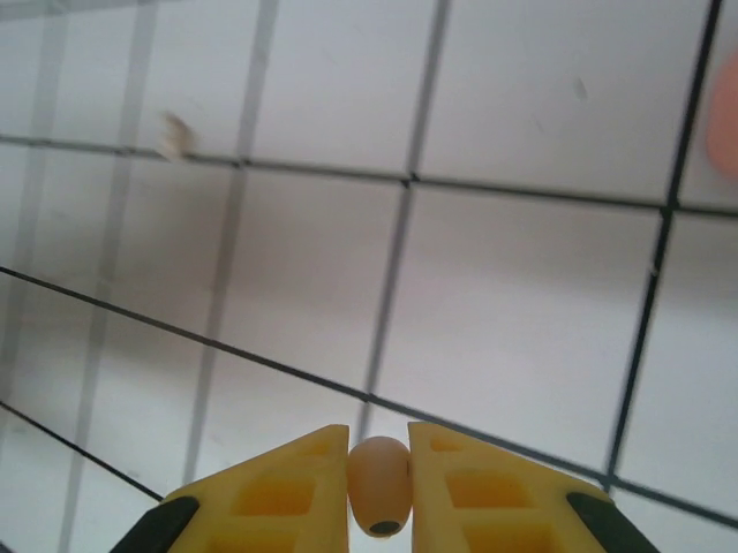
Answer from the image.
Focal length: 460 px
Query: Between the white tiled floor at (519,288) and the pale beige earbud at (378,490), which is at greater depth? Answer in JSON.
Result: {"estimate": "white tiled floor"}
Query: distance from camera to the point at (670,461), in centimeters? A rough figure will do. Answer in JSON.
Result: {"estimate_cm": 16}
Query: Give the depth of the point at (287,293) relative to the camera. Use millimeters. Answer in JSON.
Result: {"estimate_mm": 230}
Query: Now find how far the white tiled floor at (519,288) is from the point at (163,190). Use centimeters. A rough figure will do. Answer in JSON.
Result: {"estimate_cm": 21}
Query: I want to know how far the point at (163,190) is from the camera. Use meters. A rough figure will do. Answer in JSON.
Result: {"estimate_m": 0.27}
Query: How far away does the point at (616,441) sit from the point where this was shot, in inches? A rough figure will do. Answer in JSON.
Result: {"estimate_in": 6}
